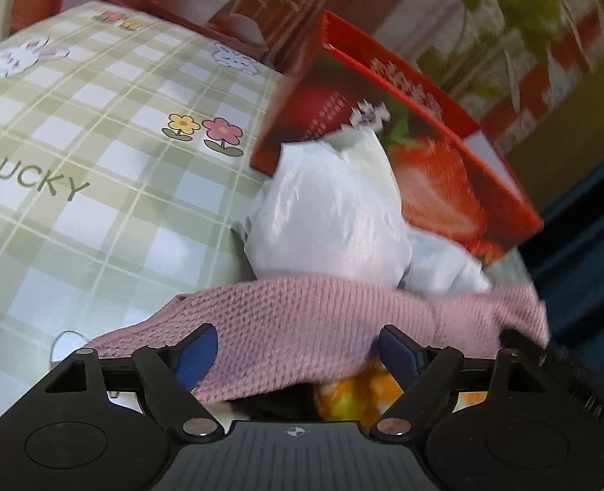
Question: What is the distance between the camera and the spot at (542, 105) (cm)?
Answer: 49.2cm

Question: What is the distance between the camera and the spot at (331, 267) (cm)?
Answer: 17.2cm

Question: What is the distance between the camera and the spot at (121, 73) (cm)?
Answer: 25.5cm

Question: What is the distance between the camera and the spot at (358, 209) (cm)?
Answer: 17.7cm

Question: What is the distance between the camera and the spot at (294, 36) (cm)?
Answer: 50.2cm

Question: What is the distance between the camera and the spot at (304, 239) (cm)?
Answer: 16.7cm

